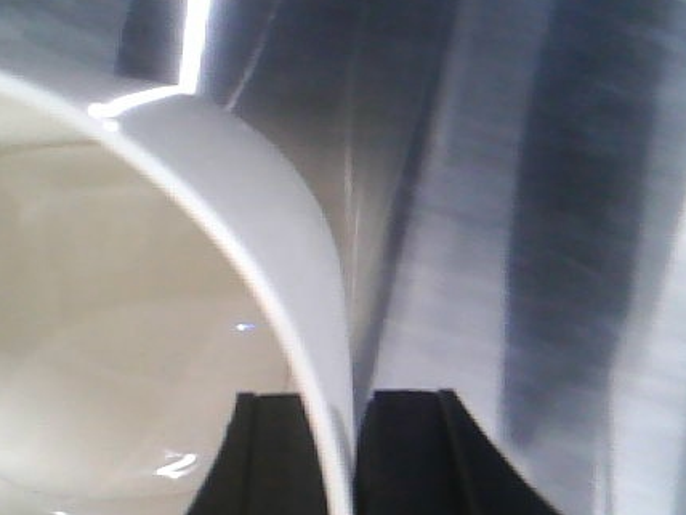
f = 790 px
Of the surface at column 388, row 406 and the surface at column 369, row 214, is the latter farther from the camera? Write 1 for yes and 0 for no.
1
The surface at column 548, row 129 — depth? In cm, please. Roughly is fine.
approx. 22 cm
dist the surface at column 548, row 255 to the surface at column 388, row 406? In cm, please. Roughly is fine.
approx. 13 cm
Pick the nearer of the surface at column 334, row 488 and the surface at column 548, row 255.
the surface at column 334, row 488
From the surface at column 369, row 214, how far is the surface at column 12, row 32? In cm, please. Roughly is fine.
approx. 11 cm
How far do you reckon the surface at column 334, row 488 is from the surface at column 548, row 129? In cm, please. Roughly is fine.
approx. 16 cm
